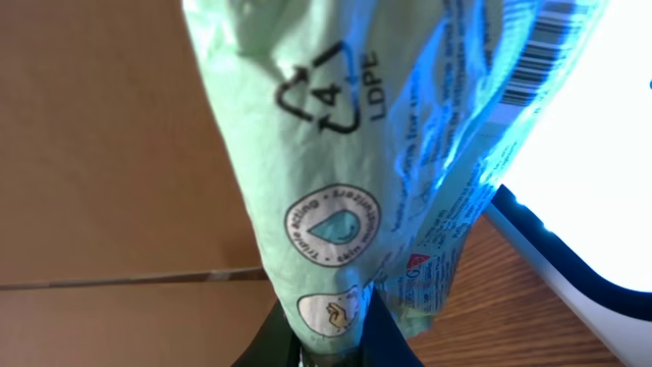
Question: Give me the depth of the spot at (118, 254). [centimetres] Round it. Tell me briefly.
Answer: Measured from the camera, the spot at (118, 254) is 47 cm away.

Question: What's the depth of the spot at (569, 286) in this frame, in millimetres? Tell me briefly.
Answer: Relative to the camera, the spot at (569, 286) sits at a depth of 81 mm.

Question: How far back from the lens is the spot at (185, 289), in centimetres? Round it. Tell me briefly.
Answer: The depth of the spot at (185, 289) is 74 cm.

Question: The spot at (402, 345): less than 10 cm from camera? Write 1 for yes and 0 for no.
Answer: 1

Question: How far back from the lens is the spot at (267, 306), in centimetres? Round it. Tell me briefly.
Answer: The spot at (267, 306) sits 78 cm from the camera.

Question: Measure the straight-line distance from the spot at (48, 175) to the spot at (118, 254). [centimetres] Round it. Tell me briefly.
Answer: The real-world distance between the spot at (48, 175) and the spot at (118, 254) is approximately 24 cm.

